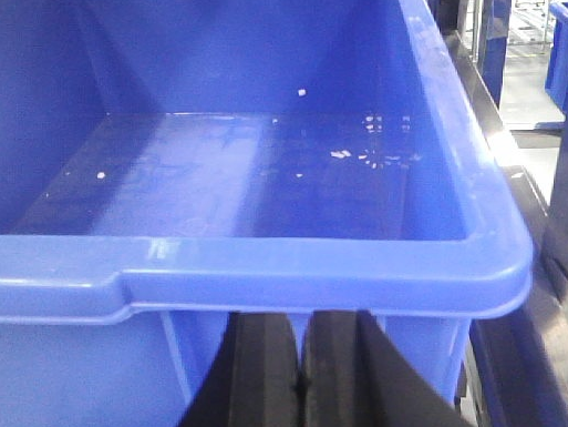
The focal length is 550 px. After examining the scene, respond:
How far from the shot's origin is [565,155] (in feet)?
1.04

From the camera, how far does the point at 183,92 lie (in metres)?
0.61

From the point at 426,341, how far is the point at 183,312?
0.07 m

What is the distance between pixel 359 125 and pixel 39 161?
310 mm

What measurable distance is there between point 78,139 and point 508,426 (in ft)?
1.53

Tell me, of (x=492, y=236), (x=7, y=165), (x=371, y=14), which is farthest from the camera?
(x=371, y=14)

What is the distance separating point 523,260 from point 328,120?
45.7cm

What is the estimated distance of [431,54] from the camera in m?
0.28

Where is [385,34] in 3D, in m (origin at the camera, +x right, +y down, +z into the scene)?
(0.088, -0.154, 0.471)

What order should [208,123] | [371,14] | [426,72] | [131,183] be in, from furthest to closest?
[208,123]
[371,14]
[131,183]
[426,72]

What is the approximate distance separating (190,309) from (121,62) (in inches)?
19.84

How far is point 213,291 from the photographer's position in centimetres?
14.8

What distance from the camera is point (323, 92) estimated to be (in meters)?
0.59

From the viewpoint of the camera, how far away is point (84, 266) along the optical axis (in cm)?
15.4

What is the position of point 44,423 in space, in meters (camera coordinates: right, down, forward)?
(-0.085, 0.074, 0.202)

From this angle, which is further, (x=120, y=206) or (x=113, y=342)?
(x=120, y=206)

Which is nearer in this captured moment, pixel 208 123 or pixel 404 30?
pixel 404 30

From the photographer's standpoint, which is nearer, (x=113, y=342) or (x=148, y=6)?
(x=113, y=342)

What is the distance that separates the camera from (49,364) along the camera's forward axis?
0.18 meters

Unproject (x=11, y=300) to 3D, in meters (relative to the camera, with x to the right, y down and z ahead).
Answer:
(-0.074, 0.024, 0.154)

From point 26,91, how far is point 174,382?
15.32 inches

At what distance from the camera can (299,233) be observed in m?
0.43

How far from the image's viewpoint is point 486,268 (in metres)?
0.14
